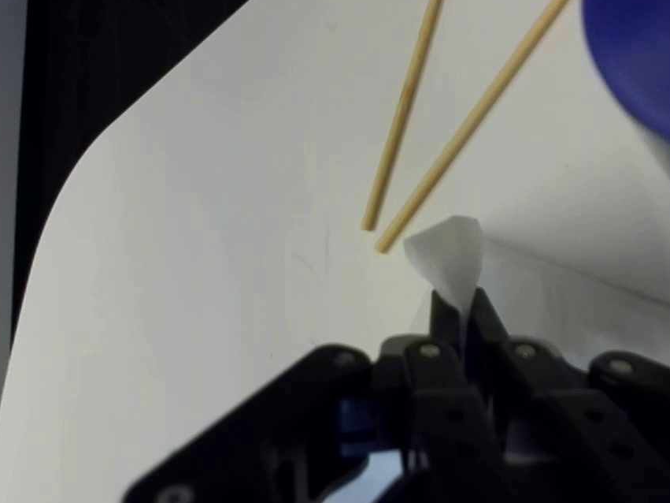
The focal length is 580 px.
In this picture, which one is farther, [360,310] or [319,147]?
[319,147]

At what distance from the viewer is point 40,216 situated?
2.493 metres

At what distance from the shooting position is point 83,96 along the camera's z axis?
241.5 centimetres

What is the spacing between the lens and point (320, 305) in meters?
0.286

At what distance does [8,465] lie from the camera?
1.533ft

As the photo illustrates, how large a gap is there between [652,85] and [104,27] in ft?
8.769

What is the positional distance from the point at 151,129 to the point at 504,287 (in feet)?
0.959

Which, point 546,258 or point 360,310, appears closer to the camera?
point 546,258

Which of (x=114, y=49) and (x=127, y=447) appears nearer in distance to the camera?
(x=127, y=447)

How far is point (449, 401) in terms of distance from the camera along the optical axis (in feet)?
0.331

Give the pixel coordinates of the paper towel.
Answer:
[625,316]

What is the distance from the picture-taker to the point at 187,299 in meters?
0.355

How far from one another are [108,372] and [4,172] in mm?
2599

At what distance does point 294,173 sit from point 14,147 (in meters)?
2.796

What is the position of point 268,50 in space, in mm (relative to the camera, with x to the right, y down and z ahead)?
(-40, -120, 349)

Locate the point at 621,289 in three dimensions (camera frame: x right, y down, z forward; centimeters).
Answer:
(10.0, 1.3, 20.0)

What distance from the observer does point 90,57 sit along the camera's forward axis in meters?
2.431

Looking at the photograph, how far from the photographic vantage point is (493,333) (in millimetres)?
138
